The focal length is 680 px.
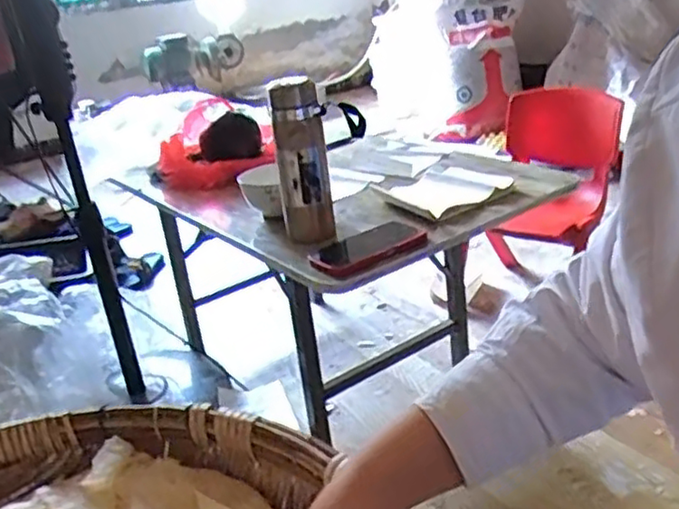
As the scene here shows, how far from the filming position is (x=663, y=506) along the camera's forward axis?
1077 mm

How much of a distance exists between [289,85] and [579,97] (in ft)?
2.859

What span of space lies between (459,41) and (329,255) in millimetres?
1997

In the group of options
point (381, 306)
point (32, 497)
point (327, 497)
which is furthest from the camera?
point (381, 306)

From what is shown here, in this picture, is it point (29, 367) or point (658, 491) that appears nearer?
point (658, 491)

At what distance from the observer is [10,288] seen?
137.4 centimetres

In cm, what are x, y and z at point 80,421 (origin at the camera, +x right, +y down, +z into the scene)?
(-25.7, 16.6, 67.8)

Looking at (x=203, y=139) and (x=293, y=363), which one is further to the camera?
(x=293, y=363)

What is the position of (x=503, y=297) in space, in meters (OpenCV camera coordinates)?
(0.422, 0.110, 1.756)

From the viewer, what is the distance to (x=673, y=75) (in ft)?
0.936

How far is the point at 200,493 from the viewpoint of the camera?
0.609 m

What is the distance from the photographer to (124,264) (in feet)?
6.031

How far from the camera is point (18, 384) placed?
4.262 ft

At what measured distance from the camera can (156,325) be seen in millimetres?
1460

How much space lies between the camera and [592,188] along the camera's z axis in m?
1.543

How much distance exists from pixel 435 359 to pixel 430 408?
108.7 centimetres

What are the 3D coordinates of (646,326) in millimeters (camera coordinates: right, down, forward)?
(133, 31, 296)

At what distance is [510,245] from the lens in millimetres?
1861

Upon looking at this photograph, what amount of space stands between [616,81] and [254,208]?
75.89 inches

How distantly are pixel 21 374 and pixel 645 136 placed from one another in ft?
4.193

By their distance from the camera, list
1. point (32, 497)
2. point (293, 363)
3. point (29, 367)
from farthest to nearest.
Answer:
point (293, 363) > point (29, 367) > point (32, 497)

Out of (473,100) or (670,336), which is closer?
(670,336)

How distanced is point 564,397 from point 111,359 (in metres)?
1.182
